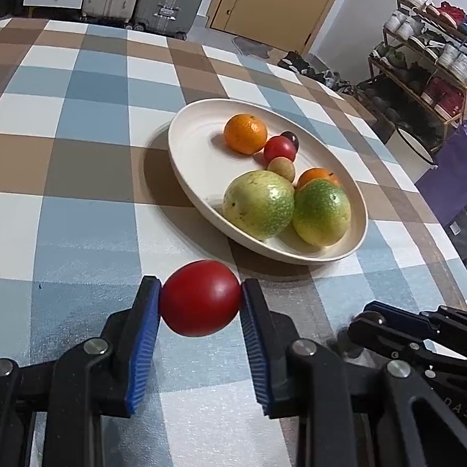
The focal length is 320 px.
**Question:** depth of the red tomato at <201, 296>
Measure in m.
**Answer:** around 0.111 metres

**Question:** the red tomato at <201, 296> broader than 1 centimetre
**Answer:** yes

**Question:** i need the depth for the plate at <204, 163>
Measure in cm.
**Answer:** around 27.5 centimetres

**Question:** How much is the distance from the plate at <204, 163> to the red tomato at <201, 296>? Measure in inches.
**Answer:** around 7.0 inches

